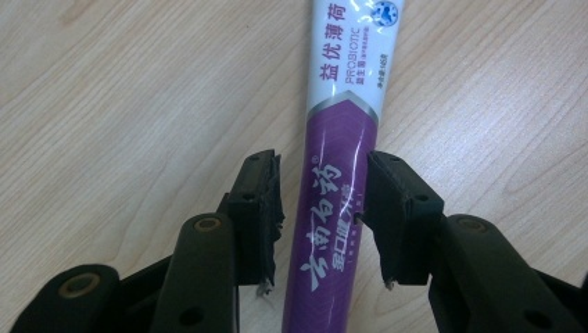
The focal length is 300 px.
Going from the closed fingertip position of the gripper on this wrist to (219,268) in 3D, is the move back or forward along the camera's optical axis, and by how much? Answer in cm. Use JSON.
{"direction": "back", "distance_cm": 5.4}

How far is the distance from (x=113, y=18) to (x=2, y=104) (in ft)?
0.254

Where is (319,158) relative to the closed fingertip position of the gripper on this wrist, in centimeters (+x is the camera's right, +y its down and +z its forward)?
(0.2, -1.1, 1.8)

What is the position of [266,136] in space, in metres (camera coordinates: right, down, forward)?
(-0.014, -0.016, 0.156)

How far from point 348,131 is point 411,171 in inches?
1.98

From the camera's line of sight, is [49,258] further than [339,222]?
Yes

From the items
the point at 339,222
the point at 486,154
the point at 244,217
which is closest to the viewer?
the point at 244,217

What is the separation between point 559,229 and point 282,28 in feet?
0.565

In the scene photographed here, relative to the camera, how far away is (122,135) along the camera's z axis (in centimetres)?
16.0

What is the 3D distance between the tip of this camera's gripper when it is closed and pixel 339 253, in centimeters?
3.5

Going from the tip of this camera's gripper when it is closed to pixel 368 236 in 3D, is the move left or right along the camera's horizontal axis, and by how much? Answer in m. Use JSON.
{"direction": "right", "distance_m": 0.028}

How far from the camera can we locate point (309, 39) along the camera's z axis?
5.68 inches

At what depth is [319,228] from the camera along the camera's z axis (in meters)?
0.130

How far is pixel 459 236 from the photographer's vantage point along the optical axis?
66 mm

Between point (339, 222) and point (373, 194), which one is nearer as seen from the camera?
point (373, 194)

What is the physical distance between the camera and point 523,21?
0.482ft

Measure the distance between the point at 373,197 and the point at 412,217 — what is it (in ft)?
0.076

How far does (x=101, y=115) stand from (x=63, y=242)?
0.073 meters

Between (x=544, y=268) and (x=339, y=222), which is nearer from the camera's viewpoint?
(x=339, y=222)

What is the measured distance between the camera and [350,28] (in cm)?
14.0

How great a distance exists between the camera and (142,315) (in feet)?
0.202

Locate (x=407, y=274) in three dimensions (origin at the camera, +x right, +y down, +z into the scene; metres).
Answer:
(0.029, 0.028, 0.078)

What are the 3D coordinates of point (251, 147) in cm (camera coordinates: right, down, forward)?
(-2.2, -1.0, 15.6)

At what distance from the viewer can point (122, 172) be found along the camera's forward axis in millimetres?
160

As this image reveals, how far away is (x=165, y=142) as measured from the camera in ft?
0.520

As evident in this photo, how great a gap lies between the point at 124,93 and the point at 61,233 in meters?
0.084

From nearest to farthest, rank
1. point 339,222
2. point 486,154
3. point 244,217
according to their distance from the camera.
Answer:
point 244,217, point 339,222, point 486,154
